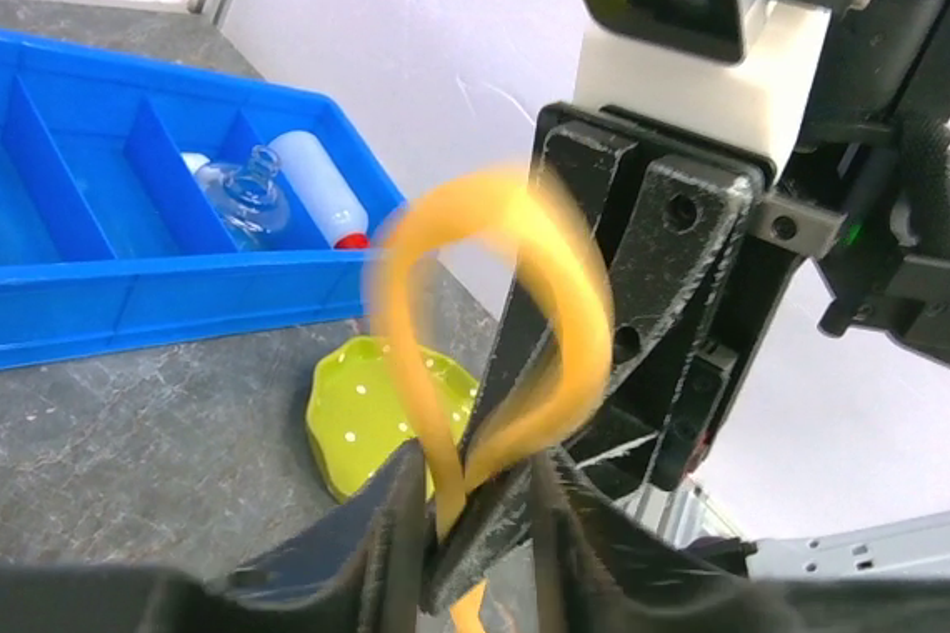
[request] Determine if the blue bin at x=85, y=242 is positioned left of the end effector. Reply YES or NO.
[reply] YES
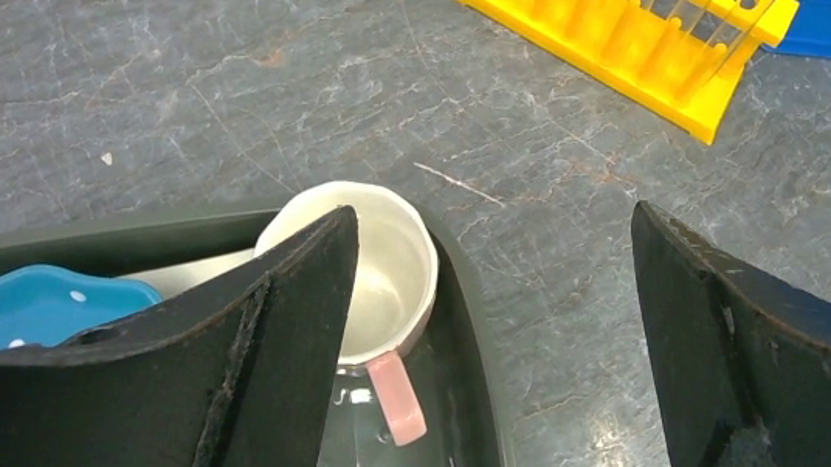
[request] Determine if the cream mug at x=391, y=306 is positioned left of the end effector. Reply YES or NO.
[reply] YES
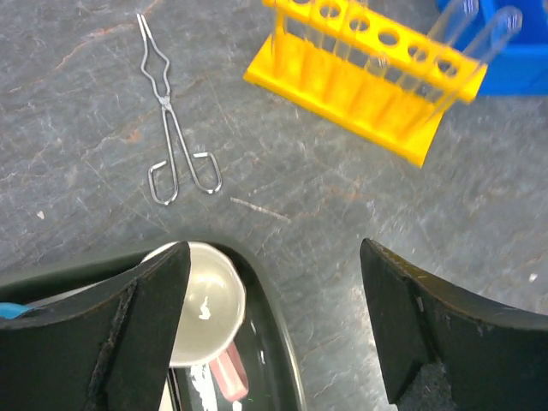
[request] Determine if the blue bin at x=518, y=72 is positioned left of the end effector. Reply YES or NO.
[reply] NO
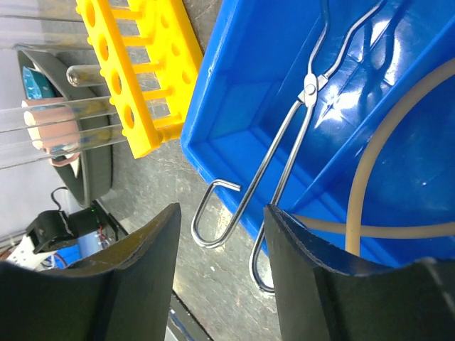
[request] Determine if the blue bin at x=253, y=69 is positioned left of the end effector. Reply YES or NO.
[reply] NO
